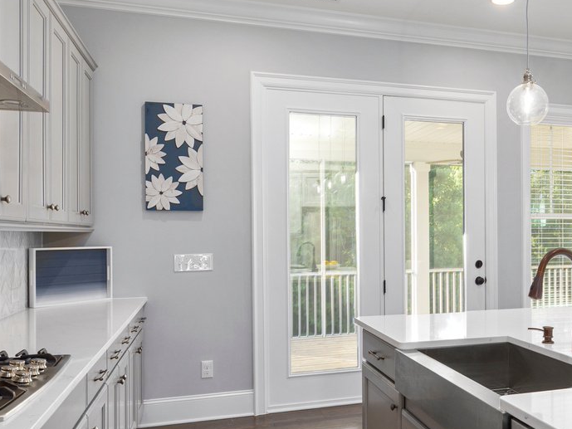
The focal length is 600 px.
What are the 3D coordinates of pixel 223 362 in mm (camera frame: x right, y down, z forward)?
(-386, 1024, 4250)

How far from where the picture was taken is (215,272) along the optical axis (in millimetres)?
4284

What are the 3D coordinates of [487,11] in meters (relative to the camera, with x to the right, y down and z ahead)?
(1.47, -1.47, 4.17)

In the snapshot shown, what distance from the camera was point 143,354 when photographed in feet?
13.5

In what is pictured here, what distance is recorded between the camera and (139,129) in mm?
4256

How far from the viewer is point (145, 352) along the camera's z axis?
4.16 metres

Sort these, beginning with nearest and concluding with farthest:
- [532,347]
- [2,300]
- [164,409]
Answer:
[532,347]
[2,300]
[164,409]

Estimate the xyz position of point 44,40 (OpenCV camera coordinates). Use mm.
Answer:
(-1026, -768, 3003)

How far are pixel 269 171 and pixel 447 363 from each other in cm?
234

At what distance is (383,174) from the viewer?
14.5 ft

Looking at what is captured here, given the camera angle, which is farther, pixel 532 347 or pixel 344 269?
pixel 344 269

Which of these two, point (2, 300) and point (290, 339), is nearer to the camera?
point (2, 300)

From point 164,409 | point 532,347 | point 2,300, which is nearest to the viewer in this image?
point 532,347

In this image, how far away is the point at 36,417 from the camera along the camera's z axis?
1.58 metres

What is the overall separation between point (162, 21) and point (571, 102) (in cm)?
323

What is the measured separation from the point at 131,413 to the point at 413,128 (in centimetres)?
272

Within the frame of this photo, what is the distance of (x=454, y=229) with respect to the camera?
14.8 ft

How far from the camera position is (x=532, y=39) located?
4.67 metres

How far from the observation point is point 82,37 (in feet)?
14.0

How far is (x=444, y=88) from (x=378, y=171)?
875mm

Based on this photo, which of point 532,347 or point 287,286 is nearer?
point 532,347

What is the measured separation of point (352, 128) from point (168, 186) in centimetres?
134

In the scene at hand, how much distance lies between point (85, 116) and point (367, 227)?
6.36 ft
